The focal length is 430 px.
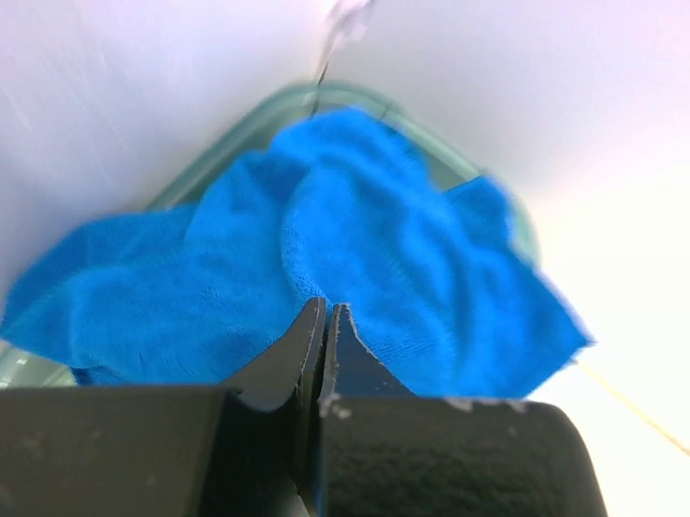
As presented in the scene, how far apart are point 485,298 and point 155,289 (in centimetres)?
18.1

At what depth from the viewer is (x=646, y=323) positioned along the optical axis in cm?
35.3

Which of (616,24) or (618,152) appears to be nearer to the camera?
(616,24)

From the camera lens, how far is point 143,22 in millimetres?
191

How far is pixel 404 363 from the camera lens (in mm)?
206

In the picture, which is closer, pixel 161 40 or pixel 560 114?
pixel 161 40

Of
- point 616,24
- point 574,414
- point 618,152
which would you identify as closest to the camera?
point 616,24

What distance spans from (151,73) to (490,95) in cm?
21.4

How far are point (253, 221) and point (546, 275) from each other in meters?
0.282

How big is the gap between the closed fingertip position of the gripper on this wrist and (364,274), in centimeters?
7.5

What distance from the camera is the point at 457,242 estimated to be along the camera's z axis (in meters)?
0.246

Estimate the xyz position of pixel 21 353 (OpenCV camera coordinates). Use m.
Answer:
(-0.184, 0.052, 0.240)

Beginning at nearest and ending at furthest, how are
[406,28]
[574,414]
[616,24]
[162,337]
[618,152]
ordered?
[162,337] → [616,24] → [618,152] → [406,28] → [574,414]

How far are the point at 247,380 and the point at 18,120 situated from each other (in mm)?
169

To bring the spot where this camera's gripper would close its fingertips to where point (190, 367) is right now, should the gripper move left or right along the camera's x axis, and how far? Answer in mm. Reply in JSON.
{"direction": "left", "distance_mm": 63}

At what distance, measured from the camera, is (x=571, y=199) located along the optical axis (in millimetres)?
311

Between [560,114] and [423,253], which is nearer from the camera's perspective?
[423,253]

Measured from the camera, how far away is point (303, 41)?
331mm

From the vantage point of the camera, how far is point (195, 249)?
221 millimetres

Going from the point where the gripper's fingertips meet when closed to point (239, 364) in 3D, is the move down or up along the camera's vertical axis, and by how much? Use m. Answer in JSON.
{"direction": "down", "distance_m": 0.028}

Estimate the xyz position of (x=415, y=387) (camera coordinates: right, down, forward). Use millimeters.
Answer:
(35, 60, 206)

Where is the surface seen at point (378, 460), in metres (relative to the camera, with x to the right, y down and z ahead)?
(0.003, 0.014, 0.030)

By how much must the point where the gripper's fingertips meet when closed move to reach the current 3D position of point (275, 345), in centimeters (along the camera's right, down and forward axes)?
(-1.1, 0.2, -4.8)

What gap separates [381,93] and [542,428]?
0.358 metres

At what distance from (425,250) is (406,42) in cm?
16.6

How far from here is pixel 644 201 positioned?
10.86 inches

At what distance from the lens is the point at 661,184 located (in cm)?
26.0
